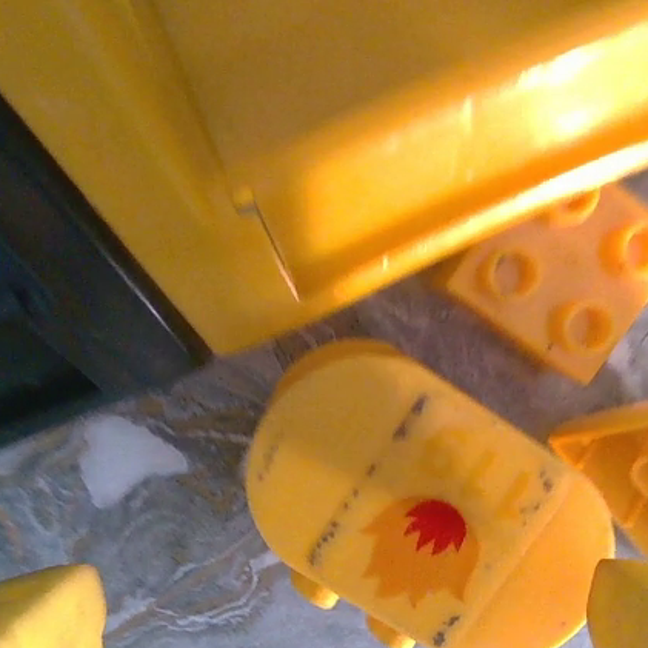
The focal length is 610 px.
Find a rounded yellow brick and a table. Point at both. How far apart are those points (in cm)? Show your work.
Rounded yellow brick: pixel (428, 508), depth: about 9.6 cm
Table: pixel (190, 616), depth: about 13.0 cm
Gap across the image: about 5.6 cm
Depth gap = 13.0 - 9.6 = 3.4 cm
Distance = sqrt(gap across the image^2 + depth gap^2) = sqrt(5.6^2 + 3.4^2) = 6.6 cm
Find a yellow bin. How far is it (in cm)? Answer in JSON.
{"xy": [297, 139], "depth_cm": 7.3}
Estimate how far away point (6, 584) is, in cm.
8.3
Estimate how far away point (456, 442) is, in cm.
9.4
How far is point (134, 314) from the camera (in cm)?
7.6
